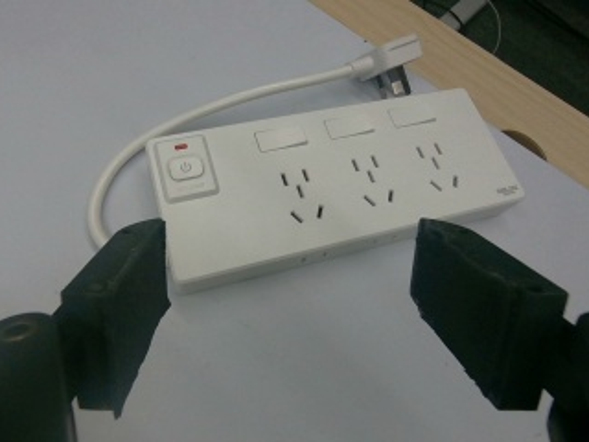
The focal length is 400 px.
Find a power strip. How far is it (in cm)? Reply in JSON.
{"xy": [289, 190], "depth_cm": 22.1}
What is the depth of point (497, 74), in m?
0.338
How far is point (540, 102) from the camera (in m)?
0.332
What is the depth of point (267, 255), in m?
0.206
